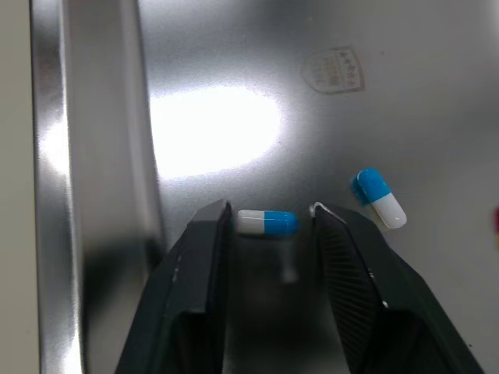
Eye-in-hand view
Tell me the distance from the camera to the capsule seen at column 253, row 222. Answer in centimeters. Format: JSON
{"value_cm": 9.9}

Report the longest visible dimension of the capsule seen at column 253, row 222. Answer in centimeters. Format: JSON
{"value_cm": 2.0}

